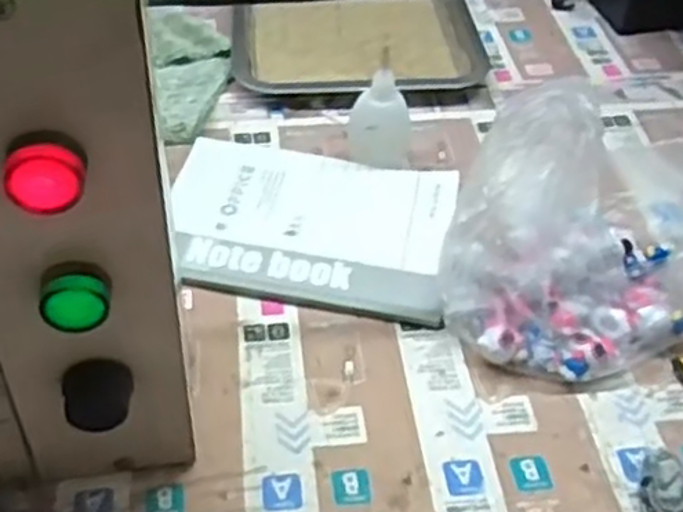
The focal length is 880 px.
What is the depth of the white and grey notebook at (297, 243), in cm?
60.5
